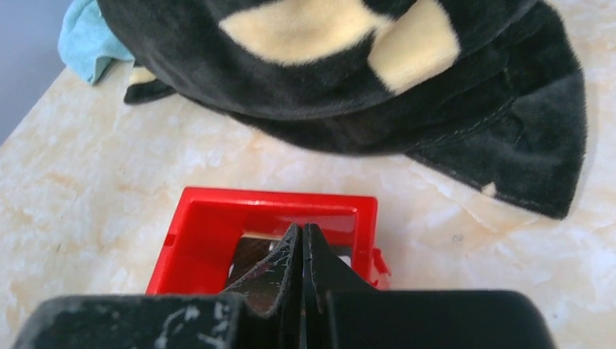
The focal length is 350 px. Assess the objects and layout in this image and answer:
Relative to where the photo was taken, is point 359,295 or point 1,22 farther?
point 1,22

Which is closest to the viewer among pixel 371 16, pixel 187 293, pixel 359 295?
pixel 359 295

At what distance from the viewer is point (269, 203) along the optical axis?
19.2 cm

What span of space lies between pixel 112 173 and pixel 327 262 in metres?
0.335

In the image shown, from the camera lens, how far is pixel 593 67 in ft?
0.825

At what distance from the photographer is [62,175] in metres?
0.385

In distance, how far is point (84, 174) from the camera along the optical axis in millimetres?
374

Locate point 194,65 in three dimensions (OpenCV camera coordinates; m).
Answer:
(-0.073, -0.070, 0.226)

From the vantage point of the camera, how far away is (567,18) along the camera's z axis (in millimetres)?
278

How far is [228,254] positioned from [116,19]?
0.182 metres

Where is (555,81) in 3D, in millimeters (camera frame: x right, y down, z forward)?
(165, -62, 228)

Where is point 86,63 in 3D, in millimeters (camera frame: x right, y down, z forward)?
(-288, -143, 456)

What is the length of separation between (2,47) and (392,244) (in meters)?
0.566

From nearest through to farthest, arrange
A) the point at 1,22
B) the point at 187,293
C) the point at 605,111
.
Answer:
the point at 187,293
the point at 605,111
the point at 1,22

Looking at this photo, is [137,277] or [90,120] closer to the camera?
[137,277]

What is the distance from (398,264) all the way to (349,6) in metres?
0.159

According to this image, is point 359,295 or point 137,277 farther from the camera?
point 137,277

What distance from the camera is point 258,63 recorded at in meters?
0.193

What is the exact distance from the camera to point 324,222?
0.644 feet

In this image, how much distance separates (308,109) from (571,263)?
0.595 ft

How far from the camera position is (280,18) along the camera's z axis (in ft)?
0.561

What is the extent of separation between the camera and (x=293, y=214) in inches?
7.70

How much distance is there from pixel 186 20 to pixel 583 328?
0.277 meters
